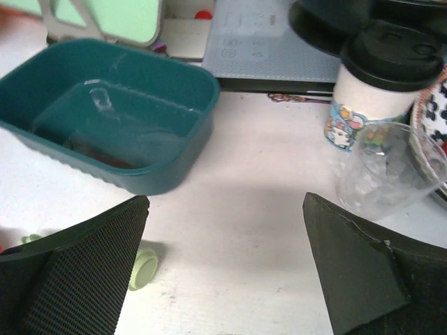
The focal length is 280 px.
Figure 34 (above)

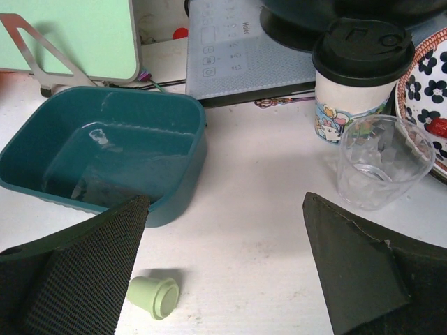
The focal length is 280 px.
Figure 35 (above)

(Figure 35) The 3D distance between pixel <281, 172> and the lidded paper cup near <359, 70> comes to 5.4 inches.
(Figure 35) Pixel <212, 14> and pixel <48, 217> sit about 15.6 inches from each other.
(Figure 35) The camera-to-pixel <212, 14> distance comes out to 17.9 inches.
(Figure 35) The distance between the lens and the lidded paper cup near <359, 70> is 9.3 inches.
